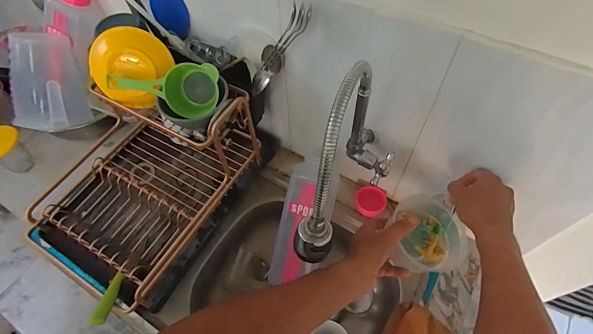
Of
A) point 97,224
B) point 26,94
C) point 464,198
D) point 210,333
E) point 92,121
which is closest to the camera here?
point 210,333

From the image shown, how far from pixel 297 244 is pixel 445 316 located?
34.7 centimetres

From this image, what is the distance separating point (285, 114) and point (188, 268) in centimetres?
35.8

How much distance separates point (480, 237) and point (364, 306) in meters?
0.31

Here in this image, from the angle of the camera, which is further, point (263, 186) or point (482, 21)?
point (263, 186)

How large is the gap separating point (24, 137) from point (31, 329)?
477 mm

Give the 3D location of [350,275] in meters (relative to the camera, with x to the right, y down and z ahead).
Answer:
(0.071, 0.144, 0.452)

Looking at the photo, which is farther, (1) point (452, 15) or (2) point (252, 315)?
(1) point (452, 15)

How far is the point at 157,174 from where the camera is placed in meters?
0.76

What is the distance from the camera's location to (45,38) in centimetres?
71.1

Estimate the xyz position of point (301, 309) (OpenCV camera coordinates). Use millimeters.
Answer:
(6, 167, 399)

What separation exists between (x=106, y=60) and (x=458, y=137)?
1.893 ft

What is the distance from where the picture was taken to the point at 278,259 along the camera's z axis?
688 millimetres

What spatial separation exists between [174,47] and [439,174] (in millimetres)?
532

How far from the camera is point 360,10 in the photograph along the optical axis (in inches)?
17.35

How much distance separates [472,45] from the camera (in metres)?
0.40

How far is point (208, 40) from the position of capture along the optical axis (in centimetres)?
62.7

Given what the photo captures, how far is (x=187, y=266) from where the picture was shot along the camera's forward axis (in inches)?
25.80

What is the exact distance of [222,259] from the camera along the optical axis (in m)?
0.70

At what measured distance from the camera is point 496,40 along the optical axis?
0.39 m

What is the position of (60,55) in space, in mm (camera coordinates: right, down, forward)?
(-516, -244, 744)

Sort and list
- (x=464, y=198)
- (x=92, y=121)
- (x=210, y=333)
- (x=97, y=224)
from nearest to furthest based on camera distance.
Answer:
(x=210, y=333)
(x=464, y=198)
(x=97, y=224)
(x=92, y=121)
